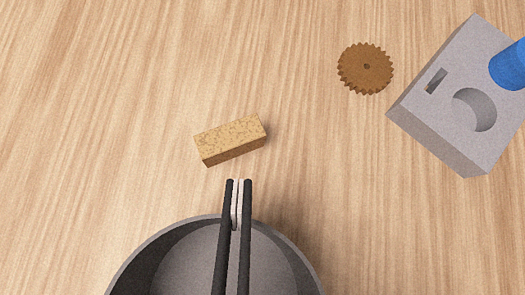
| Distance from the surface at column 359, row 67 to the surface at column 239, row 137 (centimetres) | 13.4 cm |
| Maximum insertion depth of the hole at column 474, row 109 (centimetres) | 2.1 cm |
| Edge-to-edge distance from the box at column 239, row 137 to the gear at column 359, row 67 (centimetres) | 9.1 cm |
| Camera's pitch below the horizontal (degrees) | 75° |
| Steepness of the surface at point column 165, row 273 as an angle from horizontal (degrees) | 0° |
